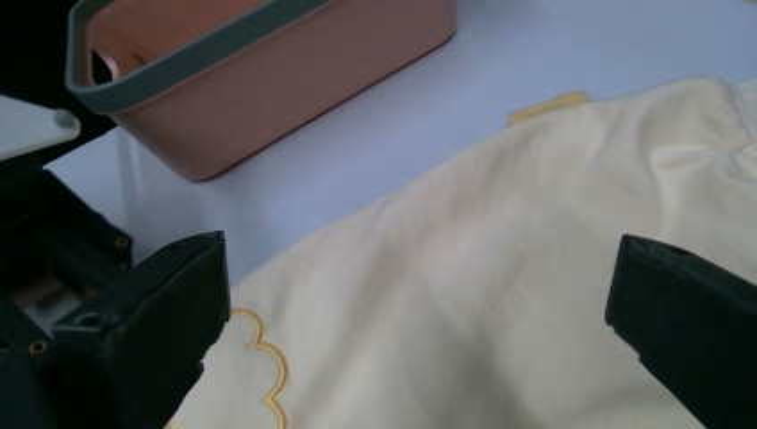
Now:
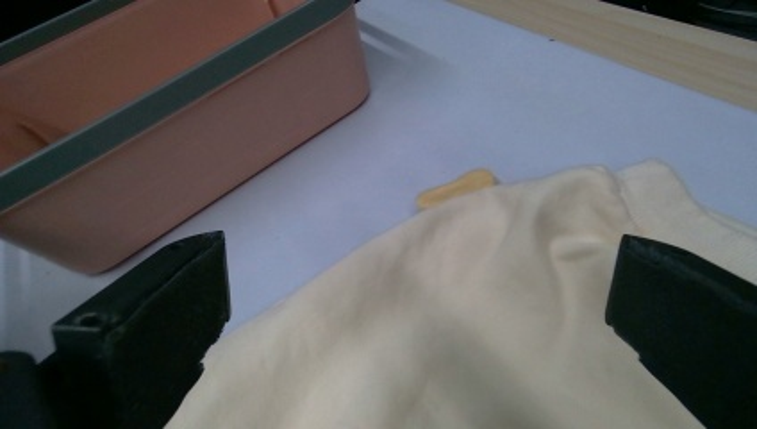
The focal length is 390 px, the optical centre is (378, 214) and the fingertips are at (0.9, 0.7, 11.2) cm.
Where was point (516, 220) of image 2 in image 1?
[617, 130]
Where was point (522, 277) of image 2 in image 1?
[619, 183]
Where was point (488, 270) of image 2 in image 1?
[583, 177]
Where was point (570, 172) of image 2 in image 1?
[679, 83]
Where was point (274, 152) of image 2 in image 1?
[365, 79]
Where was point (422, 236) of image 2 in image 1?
[516, 146]
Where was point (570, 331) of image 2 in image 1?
[668, 230]
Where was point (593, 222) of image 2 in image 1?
[700, 130]
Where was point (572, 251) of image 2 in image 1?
[674, 158]
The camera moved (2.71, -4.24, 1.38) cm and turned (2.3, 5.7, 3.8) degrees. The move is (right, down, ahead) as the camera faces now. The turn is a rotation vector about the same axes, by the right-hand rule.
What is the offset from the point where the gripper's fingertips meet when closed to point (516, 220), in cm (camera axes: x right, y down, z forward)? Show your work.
Same point in image 1: (617, 130)
Lens distortion: small
Corrected for the turn = (617, 130) rotated by (-2.3, -5.7, -3.8) degrees = (560, 137)
Disparity in y = 137 - 220 = -83 px
Pixels from centre = 137 - 214 = -77 px
Depth = (focal length × move down - pixels from centre × move ahead) / disparity = (390 × (-4.24) - (-77) × 1.38) / (-83) = (-1653.6 - (-106.26)) / (-83) = -1547.34 / (-83) = 18.6 cm
Right of the camera = (x - centre x) × depth / focal length = (516 - 378) × 18.6 / 390 = 6.6 cm
Down from the camera = (y - centre y) × depth / focal length = (220 - 214) × 18.6 / 390 = 0.3 cm
From the fingertips = (right, down, depth) - fingertips = (6.6, 0.3, 18.6) - (0.9, 0.7, 11.2) = (5.7, -0.4, 7.4) cm
Between the fingers? no
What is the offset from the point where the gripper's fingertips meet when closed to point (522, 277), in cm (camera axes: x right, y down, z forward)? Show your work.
Same point in image 1: (619, 183)
Lens distortion: small
Corrected for the turn = (619, 183) rotated by (-2.3, -5.7, -3.8) degrees = (566, 186)
Disparity in y = 186 - 277 = -91 px
Pixels from centre = 186 - 214 = -28 px
Depth = (focal length × move down - pixels from centre × move ahead) / disparity = (390 × (-4.24) - (-28) × 1.38) / (-91) = (-1653.6 - (-38.64)) / (-91) = -1614.96 / (-91) = 17.7 cm
Right of the camera = (x - centre x) × depth / focal length = (522 - 378) × 17.7 / 390 = 6.5 cm
Down from the camera = (y - centre y) × depth / focal length = (277 - 214) × 17.7 / 390 = 2.9 cm
From the fingertips = (right, down, depth) - fingertips = (6.5, 2.9, 17.7) - (0.9, 0.7, 11.2) = (5.6, 2.2, 6.5) cm
Between the fingers? no
